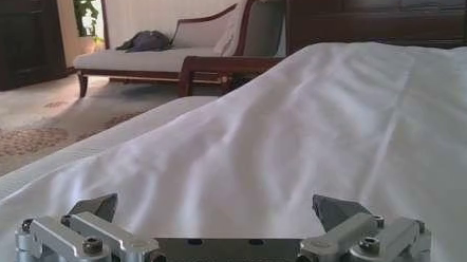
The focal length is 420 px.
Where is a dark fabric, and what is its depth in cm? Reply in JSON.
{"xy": [148, 40], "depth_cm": 374.9}
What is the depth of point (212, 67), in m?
1.65
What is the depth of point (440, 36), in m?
2.54
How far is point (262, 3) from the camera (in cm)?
289.1
